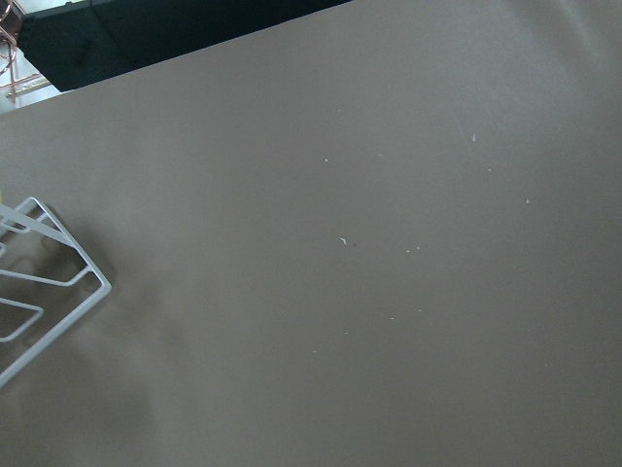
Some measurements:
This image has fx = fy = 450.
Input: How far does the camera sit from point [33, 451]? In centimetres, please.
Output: Approximately 39.7 cm
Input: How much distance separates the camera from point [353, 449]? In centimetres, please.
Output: Approximately 37.6 cm
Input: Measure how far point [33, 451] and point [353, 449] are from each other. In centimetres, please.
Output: Approximately 28.2 cm
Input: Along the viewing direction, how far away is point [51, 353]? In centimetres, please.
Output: Approximately 42.2 cm
